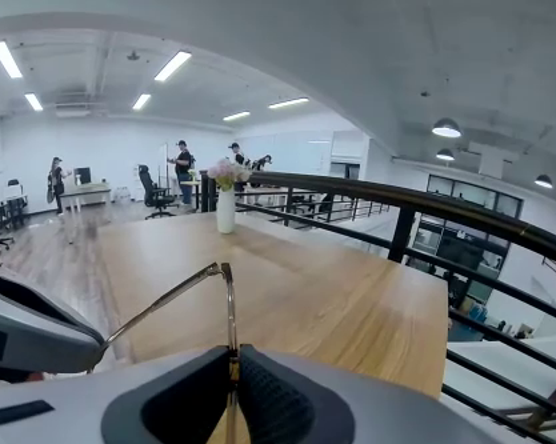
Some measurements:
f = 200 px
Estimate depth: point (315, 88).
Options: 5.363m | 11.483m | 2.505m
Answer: 2.505m
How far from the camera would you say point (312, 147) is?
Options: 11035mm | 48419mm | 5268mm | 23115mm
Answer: 5268mm
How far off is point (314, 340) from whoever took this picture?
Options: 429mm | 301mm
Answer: 301mm
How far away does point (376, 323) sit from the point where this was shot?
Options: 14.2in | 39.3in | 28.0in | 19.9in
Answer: 14.2in
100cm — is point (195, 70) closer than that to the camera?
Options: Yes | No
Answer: No
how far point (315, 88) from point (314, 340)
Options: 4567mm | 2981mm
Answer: 2981mm
